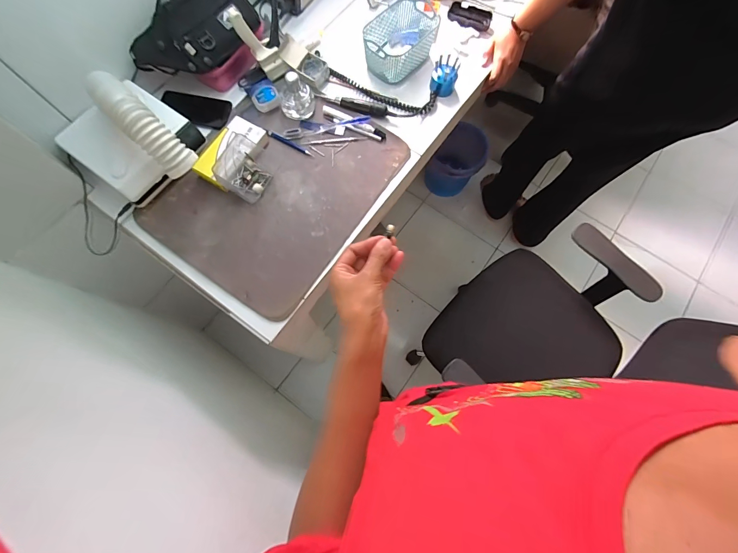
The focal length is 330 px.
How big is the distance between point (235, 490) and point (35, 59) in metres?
0.876

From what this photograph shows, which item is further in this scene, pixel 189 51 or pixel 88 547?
pixel 189 51

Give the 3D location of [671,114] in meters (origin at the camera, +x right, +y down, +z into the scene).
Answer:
(0.693, -0.371, 0.764)

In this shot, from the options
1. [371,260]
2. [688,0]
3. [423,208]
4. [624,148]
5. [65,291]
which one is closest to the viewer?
[371,260]

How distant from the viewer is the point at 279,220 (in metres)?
0.680

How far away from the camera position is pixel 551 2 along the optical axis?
2.313 feet

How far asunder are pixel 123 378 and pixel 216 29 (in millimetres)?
731

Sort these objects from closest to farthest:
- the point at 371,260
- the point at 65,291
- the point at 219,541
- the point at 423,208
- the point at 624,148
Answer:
the point at 371,260 < the point at 219,541 < the point at 65,291 < the point at 624,148 < the point at 423,208

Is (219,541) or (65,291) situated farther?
(65,291)

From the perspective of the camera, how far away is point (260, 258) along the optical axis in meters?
0.651

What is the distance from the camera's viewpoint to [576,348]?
1.035 meters

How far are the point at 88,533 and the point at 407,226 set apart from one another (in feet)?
4.505

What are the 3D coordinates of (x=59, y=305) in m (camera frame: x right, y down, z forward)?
(-0.638, 0.059, 0.687)

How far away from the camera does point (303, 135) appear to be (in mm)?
740

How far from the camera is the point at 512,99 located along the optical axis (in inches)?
63.81

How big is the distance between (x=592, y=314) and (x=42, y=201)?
1.399 meters

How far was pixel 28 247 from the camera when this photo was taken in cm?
65.3

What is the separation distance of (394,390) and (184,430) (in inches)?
31.86

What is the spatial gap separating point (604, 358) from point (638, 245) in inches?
32.89

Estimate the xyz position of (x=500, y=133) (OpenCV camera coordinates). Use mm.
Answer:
(684, -740, 1728)

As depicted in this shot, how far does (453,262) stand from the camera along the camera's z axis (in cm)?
149.6

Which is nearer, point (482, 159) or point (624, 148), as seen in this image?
point (624, 148)

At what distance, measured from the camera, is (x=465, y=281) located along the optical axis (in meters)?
1.460
